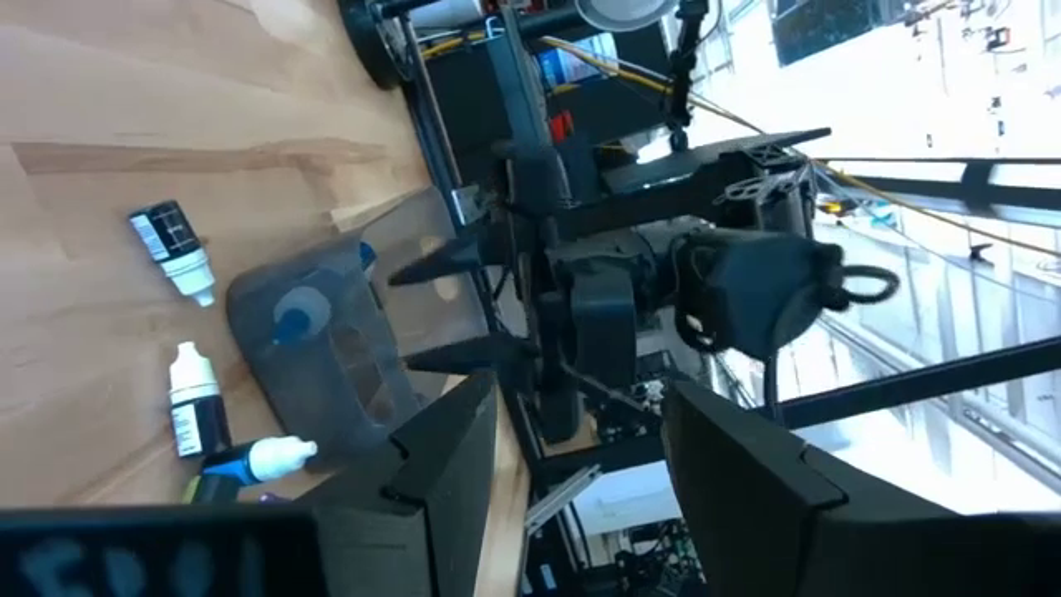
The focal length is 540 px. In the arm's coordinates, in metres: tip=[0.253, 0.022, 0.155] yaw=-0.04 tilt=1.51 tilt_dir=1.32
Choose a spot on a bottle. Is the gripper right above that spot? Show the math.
Bottle: pixel (196, 412)
Going straight down, the gripper lands at: (17, 525)
Offset right in the image ≈ 0.016 m
Offset up in the image ≈ 0.053 m
Image right, in the arm's axes = (cos(yaw), sin(yaw)) = (cos(-0.04), sin(-0.04)) = (0.999, -0.040)
Image up, in the arm's axes = (-sin(yaw), cos(yaw)) = (0.040, 0.999)
Move = offset right * image right + offset up * image up = 0.016 * (0.999, -0.040) + 0.053 * (0.040, 0.999) = (0.018, 0.052) m
Goal = tip + move = (0.253, 0.022) + (0.018, 0.052) = (0.271, 0.074) m
Distance to move = sqrt(0.018^2 + 0.052^2) = 0.055 m
Lined up (within 0.02 m)? 0.055 >= 0.02, so no
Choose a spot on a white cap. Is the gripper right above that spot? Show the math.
White cap: pixel (277, 456)
Going straight down, the gripper lands at: (17, 525)
Offset right in the image ≈ 0.040 m
Offset up in the image ≈ 0.049 m
Image right, in the arm's axes = (cos(yaw), sin(yaw)) = (cos(-0.04), sin(-0.04)) = (0.999, -0.040)
Image up, in the arm's axes = (-sin(yaw), cos(yaw)) = (0.040, 0.999)
Move = offset right * image right + offset up * image up = 0.040 * (0.999, -0.040) + 0.049 * (0.040, 0.999) = (0.042, 0.047) m
Goal = tip + move = (0.253, 0.022) + (0.042, 0.047) = (0.295, 0.069) m
Distance to move = sqrt(0.042^2 + 0.047^2) = 0.063 m
Lined up (within 0.02 m)? 0.063 >= 0.02, so no
